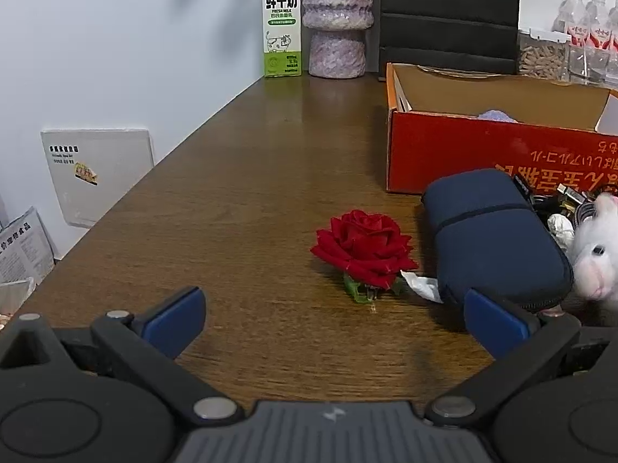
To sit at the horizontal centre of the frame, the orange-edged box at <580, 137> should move left.
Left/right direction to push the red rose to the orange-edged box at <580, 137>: right.
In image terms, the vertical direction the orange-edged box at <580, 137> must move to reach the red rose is down.
